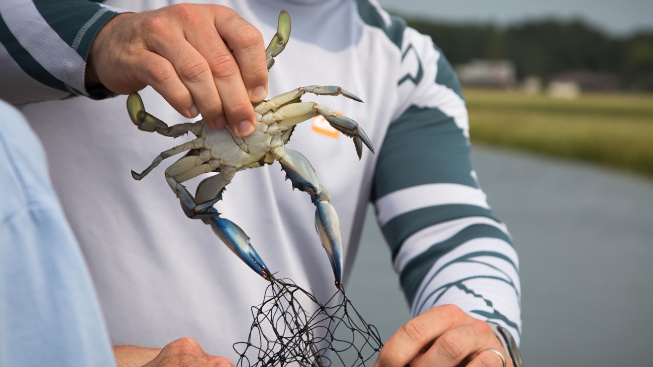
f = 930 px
Operator: Let me check the distance from the surface at (x=289, y=231) to the blue crab seen at (x=252, y=155). [mm] Reply in plain English.
Robot: They're about 228 mm apart.
Operator: Could you estimate how far the blue crab seen at (x=252, y=155) is from the camera (mm)? Reply in plain English.
Robot: Roughly 729 mm.
Operator: how far the surface at (x=487, y=277) from the surface at (x=415, y=144)
[mm] Reply in plain English.
Robot: That's roughly 167 mm.
Operator: Give me the range from the camera to the surface at (x=415, y=144). [mm] Reply in plain English.
Robot: 986 mm.
